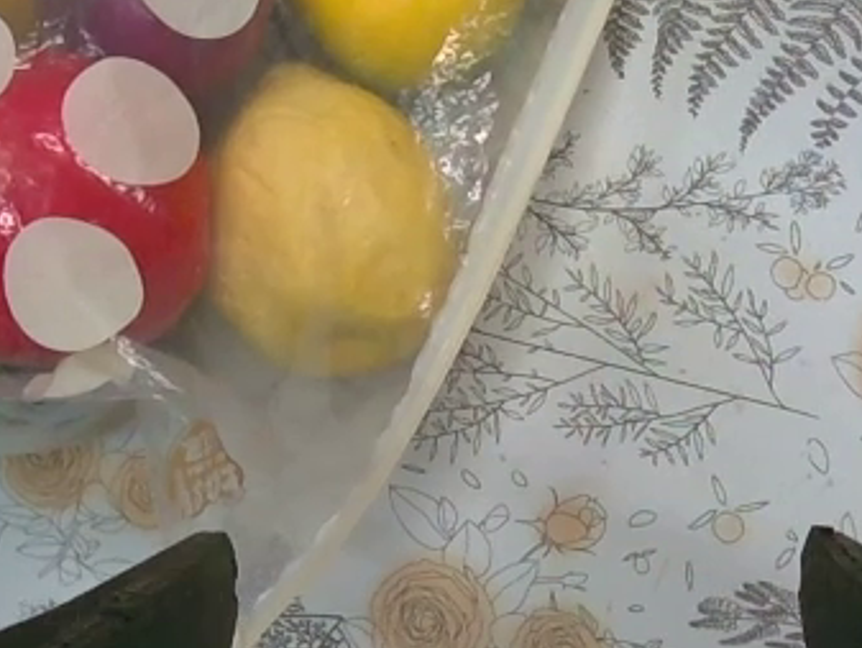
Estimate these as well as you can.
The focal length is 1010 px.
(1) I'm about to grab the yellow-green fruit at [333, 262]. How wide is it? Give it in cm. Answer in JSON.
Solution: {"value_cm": 6.0}
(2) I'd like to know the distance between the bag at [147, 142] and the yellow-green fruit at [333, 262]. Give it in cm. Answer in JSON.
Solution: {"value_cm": 5.2}
